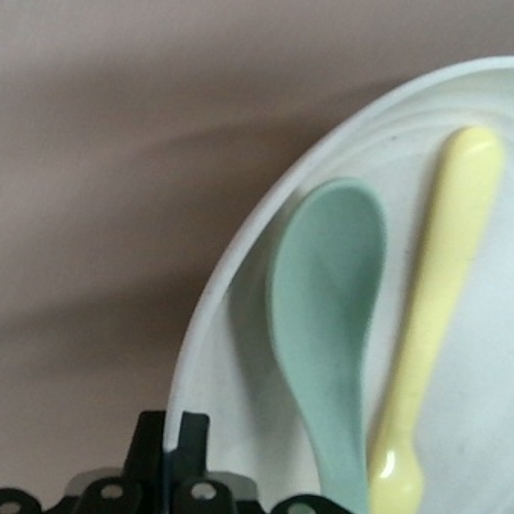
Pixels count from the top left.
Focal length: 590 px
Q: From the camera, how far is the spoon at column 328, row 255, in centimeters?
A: 17.4 centimeters
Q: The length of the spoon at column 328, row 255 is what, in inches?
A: 3.3 inches
